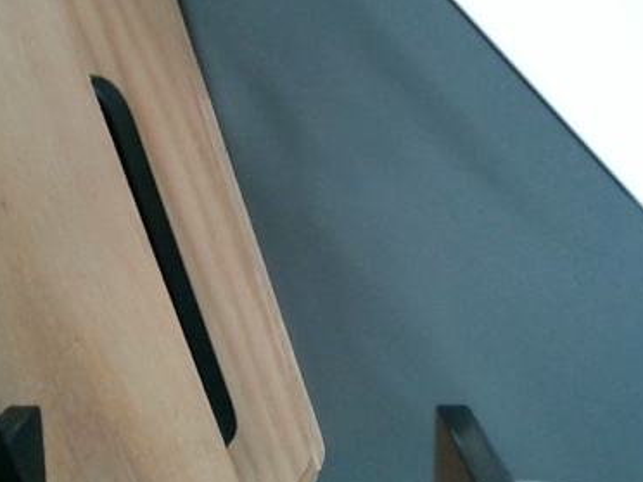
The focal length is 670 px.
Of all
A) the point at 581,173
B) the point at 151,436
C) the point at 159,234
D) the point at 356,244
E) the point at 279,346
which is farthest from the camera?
the point at 279,346

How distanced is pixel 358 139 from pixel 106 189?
17.4 cm

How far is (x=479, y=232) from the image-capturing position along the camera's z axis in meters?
0.35

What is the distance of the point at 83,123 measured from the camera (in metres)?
0.20

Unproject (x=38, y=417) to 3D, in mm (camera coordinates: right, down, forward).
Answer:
(-59, 37, 138)

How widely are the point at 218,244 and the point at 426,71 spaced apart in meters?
0.14

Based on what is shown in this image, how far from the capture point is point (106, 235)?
0.662 ft

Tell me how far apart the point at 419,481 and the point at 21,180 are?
32.5 cm

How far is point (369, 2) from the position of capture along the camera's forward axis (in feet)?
1.06

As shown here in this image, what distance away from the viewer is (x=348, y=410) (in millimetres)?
418

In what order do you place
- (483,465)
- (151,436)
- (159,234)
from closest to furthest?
1. (483,465)
2. (151,436)
3. (159,234)

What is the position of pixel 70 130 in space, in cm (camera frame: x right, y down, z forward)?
(-7.6, -3.3, 19.5)

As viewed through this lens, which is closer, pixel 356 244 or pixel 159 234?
pixel 159 234

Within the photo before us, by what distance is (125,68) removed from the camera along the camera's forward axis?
0.30 metres

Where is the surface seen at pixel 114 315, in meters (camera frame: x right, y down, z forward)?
(-0.062, 0.022, 0.199)

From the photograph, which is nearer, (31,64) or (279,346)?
(31,64)

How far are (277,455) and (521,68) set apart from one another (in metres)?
0.24

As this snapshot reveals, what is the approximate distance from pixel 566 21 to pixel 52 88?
0.22 m

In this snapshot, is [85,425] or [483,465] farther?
[85,425]

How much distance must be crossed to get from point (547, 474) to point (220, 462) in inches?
8.96

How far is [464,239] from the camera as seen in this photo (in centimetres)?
35.3

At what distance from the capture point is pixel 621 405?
358mm

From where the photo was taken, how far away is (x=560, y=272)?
34.2 centimetres
